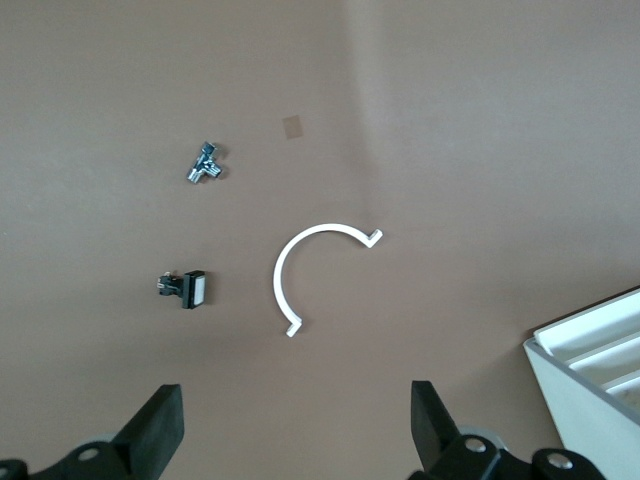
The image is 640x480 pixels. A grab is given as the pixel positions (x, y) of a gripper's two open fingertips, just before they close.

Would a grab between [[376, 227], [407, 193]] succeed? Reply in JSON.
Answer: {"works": false, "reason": "misses"}

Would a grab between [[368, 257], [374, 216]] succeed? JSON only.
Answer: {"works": true}

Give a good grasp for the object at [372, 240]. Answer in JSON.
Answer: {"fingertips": [[356, 255], [363, 218]]}

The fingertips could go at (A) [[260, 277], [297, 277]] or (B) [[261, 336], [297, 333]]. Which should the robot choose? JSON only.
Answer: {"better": "A", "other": "slips"}

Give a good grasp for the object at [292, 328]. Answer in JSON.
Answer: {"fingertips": [[268, 283], [289, 283]]}

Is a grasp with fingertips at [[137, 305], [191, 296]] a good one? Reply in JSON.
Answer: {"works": false, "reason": "finger_hits_object"}

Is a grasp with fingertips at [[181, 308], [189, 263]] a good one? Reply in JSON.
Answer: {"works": true}

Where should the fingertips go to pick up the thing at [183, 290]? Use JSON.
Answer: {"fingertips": [[181, 310], [183, 263]]}

